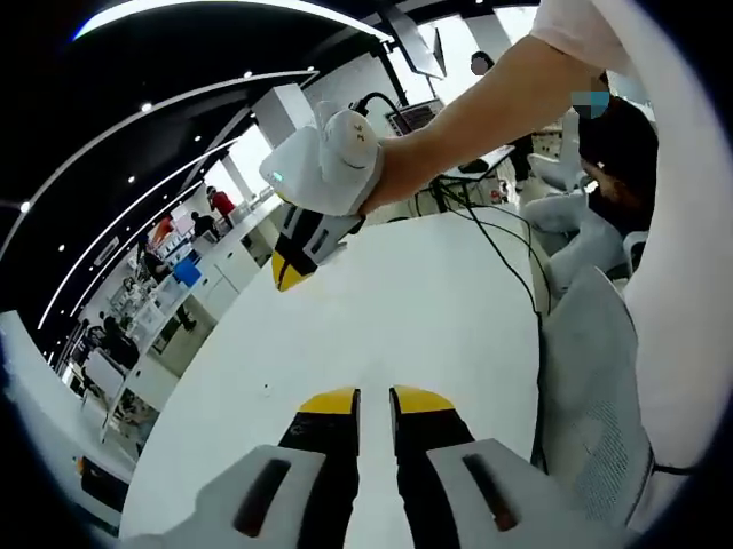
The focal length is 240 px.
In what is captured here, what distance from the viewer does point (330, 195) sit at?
14.8cm

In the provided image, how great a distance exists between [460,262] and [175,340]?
470.0 centimetres

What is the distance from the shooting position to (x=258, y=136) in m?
4.216

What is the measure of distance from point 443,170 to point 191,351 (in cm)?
372.2

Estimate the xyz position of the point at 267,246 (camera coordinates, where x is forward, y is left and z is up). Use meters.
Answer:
(3.337, 1.563, 0.428)

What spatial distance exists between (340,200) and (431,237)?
24.09 inches

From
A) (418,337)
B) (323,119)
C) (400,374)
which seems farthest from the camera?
(418,337)

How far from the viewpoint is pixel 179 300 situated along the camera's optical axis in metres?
1.796

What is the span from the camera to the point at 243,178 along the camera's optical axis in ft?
16.571

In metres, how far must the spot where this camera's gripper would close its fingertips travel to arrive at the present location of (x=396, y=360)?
0.357

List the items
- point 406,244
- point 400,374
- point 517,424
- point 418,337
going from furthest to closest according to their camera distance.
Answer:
point 406,244 > point 418,337 > point 400,374 > point 517,424

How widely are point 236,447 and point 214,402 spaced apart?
21.9cm

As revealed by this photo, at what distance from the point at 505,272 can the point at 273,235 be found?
3331mm

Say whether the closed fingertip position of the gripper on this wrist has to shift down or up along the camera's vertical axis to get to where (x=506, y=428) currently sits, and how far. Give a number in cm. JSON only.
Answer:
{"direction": "down", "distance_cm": 17.8}

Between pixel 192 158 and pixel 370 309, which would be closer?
pixel 370 309

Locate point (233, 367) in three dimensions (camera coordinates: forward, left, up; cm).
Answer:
(65.0, 45.4, -30.0)

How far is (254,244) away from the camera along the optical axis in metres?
3.518

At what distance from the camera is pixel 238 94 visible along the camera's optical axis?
8.760 feet

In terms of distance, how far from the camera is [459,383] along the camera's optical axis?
1.190ft

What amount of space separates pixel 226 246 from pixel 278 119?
2555mm

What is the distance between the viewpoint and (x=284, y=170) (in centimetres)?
13.8

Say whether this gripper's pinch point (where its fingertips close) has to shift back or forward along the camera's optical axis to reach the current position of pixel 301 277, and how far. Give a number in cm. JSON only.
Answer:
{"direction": "forward", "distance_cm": 11.0}

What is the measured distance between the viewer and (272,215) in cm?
308.2

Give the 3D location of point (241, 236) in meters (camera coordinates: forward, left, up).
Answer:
(2.440, 1.498, 0.445)

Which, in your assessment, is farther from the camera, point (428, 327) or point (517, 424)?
point (428, 327)

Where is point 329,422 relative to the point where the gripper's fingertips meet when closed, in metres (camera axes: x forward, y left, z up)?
(-0.049, 0.013, -0.003)

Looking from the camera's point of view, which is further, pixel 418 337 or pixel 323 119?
pixel 418 337
